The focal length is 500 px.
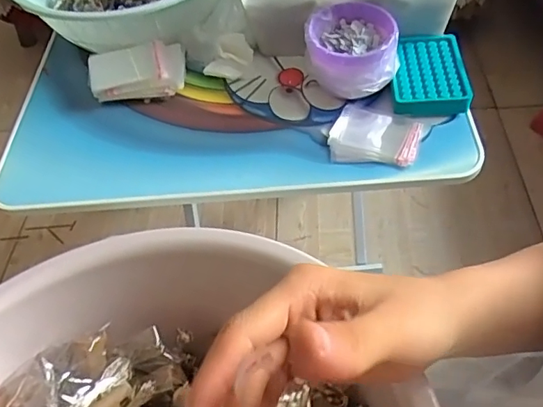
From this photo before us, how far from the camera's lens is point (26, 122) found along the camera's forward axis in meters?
0.690

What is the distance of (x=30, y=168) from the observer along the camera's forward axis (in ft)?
2.104

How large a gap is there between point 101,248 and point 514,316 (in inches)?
10.56

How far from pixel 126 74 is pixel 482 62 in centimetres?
100.7

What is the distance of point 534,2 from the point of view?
1.219m

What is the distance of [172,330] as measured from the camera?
39.6cm

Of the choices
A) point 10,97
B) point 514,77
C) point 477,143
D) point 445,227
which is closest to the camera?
point 477,143

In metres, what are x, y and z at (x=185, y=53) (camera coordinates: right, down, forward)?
(-0.116, -0.208, 0.701)

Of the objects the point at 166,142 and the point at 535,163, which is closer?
the point at 166,142

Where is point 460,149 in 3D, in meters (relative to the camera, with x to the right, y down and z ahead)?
(0.232, -0.067, 0.593)

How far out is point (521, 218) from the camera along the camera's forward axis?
1062 millimetres

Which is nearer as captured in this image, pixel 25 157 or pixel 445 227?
pixel 25 157

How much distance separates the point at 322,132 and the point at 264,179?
0.098 metres

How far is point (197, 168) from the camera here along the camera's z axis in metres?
0.610

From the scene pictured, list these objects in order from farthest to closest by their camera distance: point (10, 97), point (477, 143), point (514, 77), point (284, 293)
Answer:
point (10, 97)
point (514, 77)
point (477, 143)
point (284, 293)

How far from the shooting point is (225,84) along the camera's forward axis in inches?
26.98

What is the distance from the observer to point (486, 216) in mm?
1076

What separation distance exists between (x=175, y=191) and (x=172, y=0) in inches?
9.50

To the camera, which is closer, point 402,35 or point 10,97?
point 402,35

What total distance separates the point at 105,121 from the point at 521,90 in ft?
3.493

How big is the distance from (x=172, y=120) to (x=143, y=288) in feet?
1.104

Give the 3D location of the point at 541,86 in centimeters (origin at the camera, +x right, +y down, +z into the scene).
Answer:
(70.2, -30.5, 123.1)

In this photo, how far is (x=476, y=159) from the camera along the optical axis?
57.5 cm
